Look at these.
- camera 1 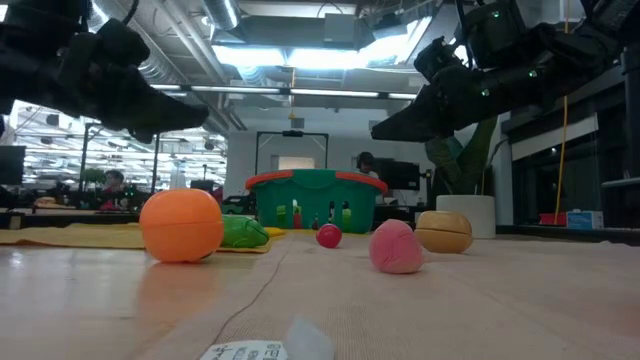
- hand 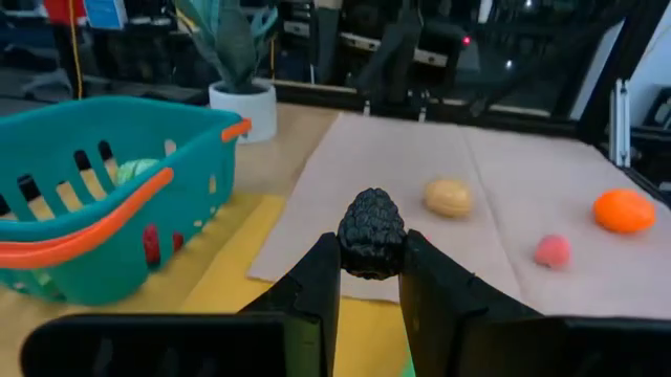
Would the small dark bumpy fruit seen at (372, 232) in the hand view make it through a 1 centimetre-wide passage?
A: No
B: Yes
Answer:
A
